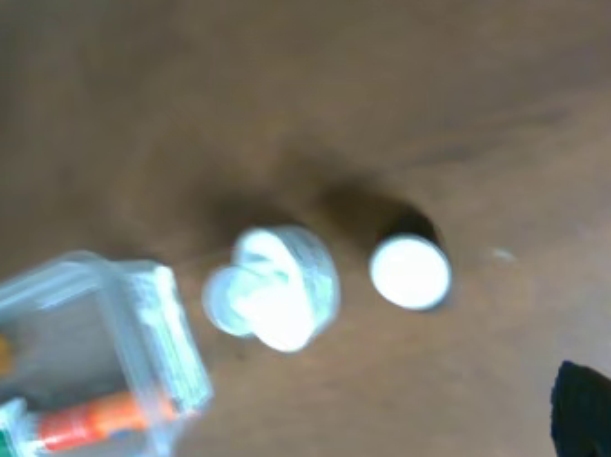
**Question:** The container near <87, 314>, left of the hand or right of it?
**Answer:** left

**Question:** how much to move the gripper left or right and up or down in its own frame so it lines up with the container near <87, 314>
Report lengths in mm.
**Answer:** 106 left, 196 down

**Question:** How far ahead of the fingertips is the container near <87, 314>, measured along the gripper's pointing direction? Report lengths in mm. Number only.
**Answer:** 294

